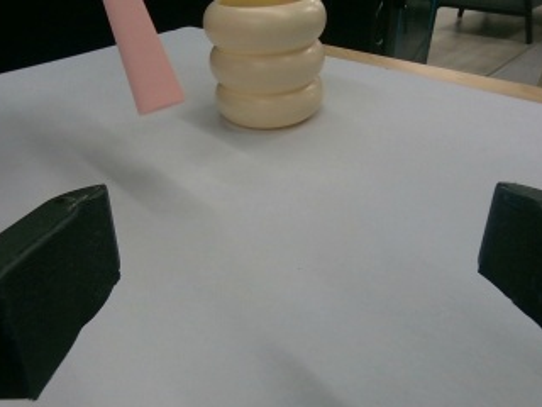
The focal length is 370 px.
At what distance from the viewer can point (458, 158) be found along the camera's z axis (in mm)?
278

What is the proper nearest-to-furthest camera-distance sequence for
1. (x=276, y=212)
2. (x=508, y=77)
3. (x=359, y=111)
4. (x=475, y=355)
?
(x=475, y=355), (x=276, y=212), (x=359, y=111), (x=508, y=77)

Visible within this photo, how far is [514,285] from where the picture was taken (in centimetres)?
8.2

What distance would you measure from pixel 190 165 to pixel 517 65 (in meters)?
2.782

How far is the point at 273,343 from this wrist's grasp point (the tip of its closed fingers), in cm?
7.9

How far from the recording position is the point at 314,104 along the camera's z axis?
0.330 metres

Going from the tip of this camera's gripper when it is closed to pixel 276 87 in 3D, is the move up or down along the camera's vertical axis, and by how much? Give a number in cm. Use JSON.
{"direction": "up", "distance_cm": 10.2}

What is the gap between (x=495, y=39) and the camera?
9.255ft

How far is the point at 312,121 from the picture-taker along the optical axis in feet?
1.119

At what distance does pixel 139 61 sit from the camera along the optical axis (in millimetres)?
227

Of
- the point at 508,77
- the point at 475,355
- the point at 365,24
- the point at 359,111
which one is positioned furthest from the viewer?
the point at 508,77

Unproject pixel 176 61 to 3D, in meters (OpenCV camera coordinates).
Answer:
(-0.129, -0.194, 0.505)

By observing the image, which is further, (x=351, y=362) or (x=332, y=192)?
(x=332, y=192)

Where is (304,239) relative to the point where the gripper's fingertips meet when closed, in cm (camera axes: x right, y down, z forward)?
(1.0, 1.5, 10.6)

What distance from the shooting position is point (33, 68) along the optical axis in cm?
52.2

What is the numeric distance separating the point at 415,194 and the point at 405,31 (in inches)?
75.46

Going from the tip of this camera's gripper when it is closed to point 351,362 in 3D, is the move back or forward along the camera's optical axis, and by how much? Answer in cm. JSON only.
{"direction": "forward", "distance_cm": 4.5}

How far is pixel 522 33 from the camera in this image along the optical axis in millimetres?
2933

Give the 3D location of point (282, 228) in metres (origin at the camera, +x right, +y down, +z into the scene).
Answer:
(0.007, 0.015, 0.227)

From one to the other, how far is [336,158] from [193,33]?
470 millimetres

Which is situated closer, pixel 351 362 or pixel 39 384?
pixel 39 384

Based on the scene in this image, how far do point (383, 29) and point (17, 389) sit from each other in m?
1.732

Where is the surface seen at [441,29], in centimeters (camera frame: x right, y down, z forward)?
(147.1, -150.1, 315.5)

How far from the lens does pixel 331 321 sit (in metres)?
0.174

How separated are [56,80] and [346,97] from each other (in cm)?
36.8

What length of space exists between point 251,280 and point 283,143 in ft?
0.487

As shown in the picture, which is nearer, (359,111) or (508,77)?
(359,111)
